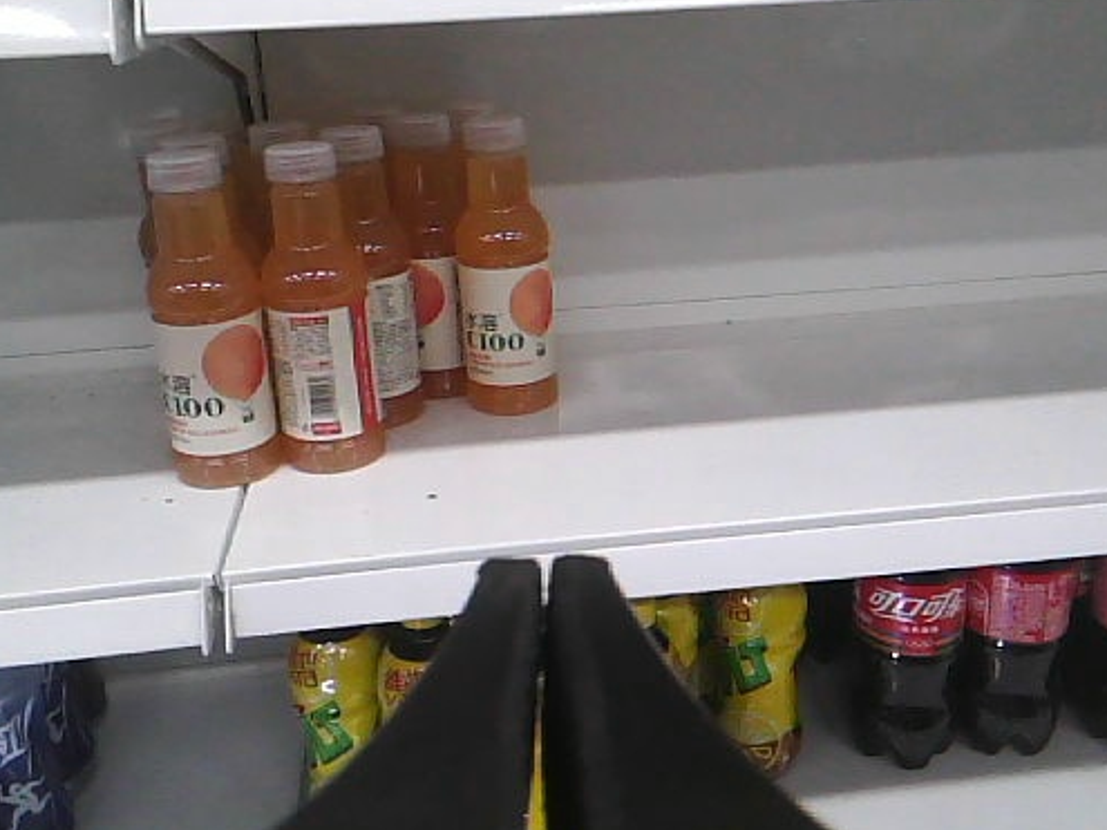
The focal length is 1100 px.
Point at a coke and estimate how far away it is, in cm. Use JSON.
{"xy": [909, 614], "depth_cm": 79.3}
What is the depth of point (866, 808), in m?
0.808
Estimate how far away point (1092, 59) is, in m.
0.887
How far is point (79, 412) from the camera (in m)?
0.794
